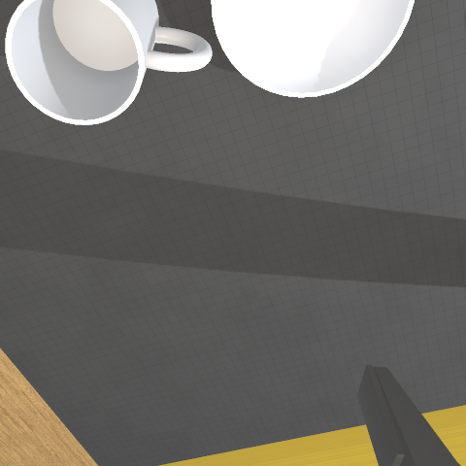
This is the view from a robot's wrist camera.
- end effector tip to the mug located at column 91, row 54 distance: 29.0 cm
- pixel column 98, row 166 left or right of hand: left
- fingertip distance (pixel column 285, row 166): 31.0 cm
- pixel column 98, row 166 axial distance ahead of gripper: 28.9 cm
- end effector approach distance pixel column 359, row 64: 25.9 cm
